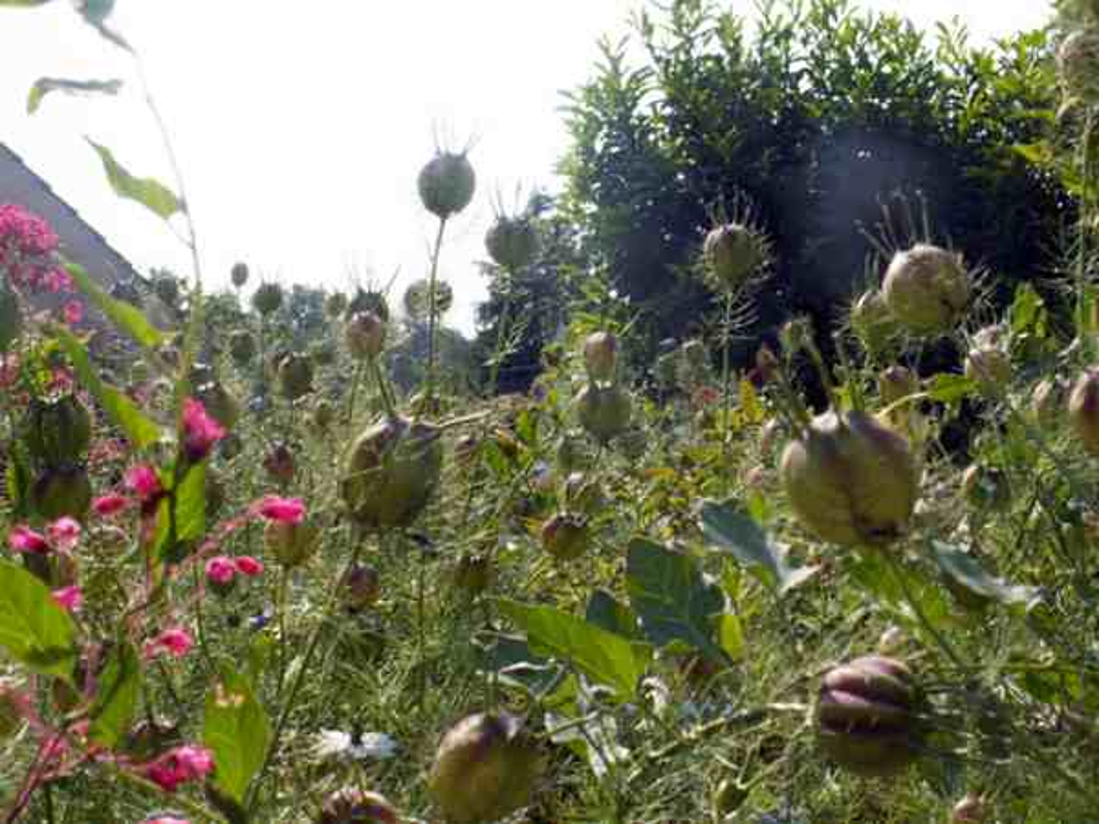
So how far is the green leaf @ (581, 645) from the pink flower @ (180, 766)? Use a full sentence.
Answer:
The distance of the green leaf @ (581, 645) from the pink flower @ (180, 766) is about 4.2 inches.
